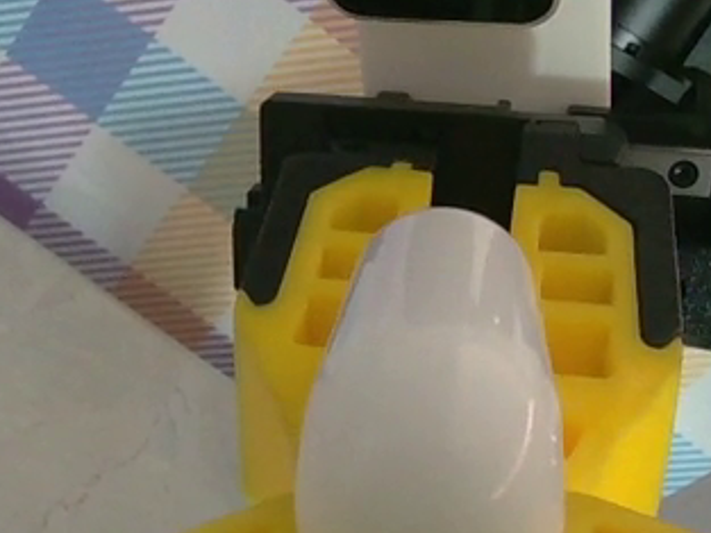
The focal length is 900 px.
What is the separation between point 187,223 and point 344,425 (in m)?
0.703

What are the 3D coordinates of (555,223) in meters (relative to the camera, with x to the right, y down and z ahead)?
(0.032, -0.007, 0.142)

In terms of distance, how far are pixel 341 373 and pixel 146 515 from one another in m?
0.523

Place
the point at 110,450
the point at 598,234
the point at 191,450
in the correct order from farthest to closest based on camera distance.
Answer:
the point at 191,450 → the point at 110,450 → the point at 598,234

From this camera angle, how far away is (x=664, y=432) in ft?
0.396

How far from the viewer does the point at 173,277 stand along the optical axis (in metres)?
0.774

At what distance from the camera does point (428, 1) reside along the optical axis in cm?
15.2

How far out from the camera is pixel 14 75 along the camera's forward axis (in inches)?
28.64

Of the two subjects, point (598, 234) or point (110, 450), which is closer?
point (598, 234)

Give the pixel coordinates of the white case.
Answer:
[432,452]

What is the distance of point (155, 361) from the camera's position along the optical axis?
67.7 centimetres

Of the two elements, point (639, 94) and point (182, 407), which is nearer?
point (639, 94)

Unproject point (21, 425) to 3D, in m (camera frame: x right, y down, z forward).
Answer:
(-0.196, 0.093, 0.550)

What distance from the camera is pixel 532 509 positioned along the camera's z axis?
2.57 inches

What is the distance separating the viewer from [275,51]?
2.270 feet

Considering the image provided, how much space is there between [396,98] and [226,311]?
2.034ft

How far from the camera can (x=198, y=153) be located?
2.398 ft
